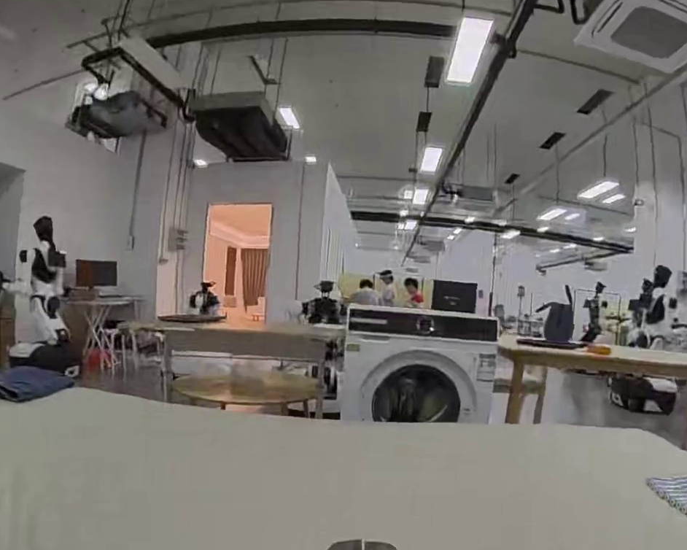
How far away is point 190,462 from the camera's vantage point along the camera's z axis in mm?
669

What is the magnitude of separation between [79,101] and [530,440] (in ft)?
22.663

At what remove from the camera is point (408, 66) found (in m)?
7.205

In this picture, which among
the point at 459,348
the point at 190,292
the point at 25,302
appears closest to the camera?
the point at 459,348

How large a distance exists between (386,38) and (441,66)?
1.309 metres

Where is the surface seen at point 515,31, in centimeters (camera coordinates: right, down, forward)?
(164.6, -254.3, 356.5)

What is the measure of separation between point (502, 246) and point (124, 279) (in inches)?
281.55

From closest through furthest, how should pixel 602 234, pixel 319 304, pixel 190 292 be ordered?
pixel 319 304 < pixel 190 292 < pixel 602 234

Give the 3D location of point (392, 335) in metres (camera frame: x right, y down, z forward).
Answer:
(0.185, 0.226, 1.538)

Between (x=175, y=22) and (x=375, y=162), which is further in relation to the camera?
(x=375, y=162)

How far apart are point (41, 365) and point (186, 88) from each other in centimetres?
453.0

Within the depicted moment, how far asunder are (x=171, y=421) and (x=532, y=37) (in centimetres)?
704.6

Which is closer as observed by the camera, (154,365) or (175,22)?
(154,365)

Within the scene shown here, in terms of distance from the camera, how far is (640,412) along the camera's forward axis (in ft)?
11.247

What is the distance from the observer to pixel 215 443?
30.96 inches

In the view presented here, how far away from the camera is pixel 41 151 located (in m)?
4.405

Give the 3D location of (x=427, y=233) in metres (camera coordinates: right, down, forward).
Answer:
(1.794, -0.918, 8.849)

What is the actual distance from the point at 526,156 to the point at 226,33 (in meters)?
7.490

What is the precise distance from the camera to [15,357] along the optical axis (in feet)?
10.007

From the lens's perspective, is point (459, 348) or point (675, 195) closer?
point (459, 348)

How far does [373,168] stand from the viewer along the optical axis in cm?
938.8

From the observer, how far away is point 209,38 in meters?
4.122

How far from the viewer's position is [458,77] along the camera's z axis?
4336mm
